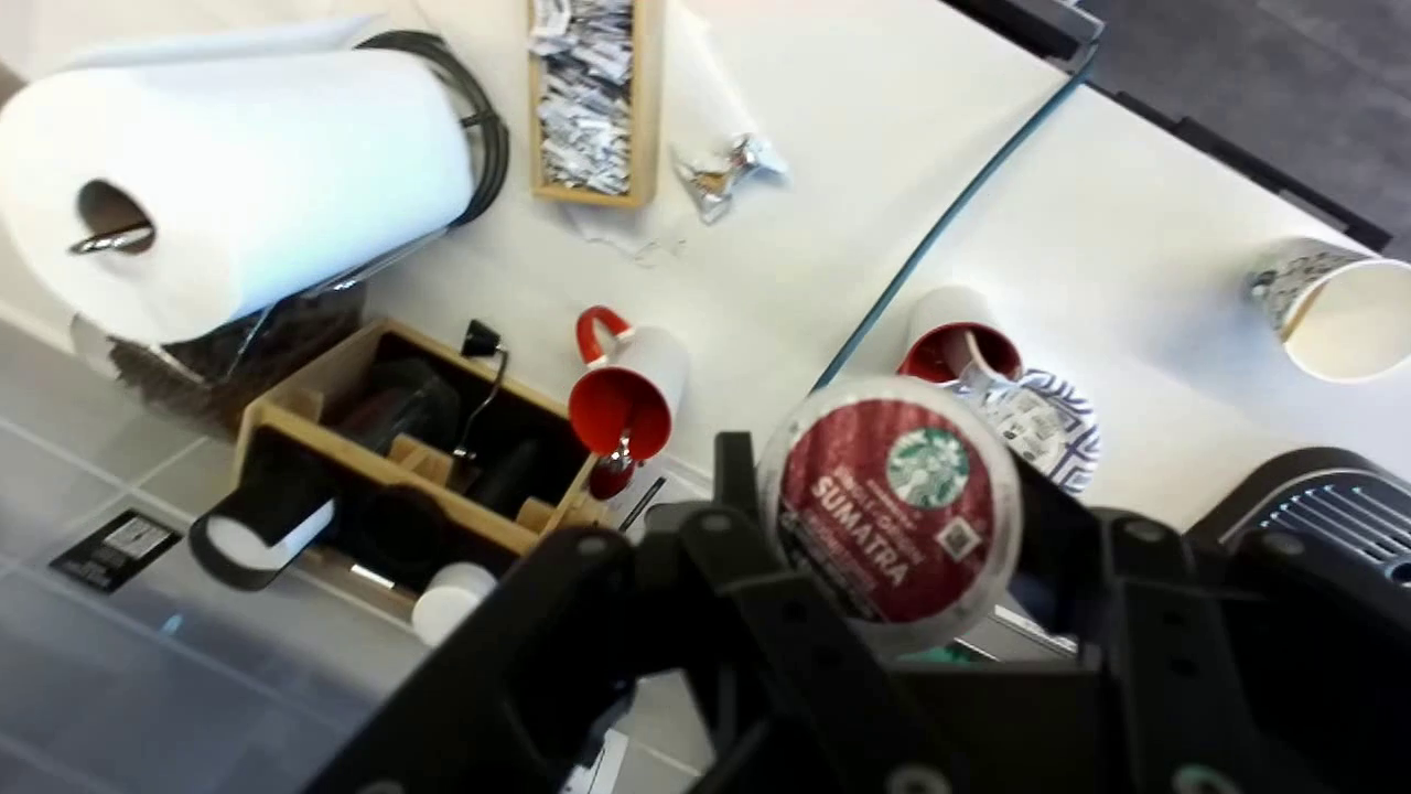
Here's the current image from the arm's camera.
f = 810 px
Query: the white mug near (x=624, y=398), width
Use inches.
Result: ~3.3 inches
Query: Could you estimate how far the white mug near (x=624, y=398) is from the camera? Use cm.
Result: ~71.0 centimeters
